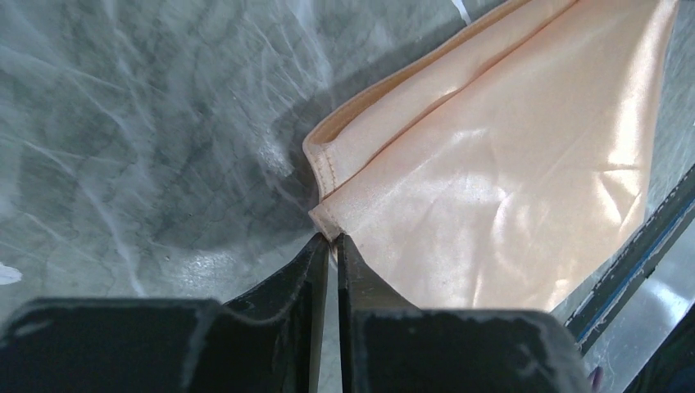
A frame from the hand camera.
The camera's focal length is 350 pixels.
<question>From the camera, how far is the spot at pixel (x=310, y=329) in centimetres? Leave out the unit.</question>
<answer>8.9</answer>
<question>does the spot at pixel (x=560, y=18) exceed 10 cm in distance from the camera
(yes/no)</question>
<answer>yes</answer>
<question>Depth check: is the spot at pixel (x=449, y=147) in front of the spot at pixel (x=637, y=31) from the camera's point of view? (yes/no)</question>
<answer>yes</answer>
<question>Say the depth of the spot at pixel (x=581, y=173). (in centimetres) Leave out the unit.</question>
<answer>25.9</answer>
<question>Camera-to-spot at pixel (x=122, y=117) range in centimetres? Leave out the unit.</question>
<answer>10.6</answer>
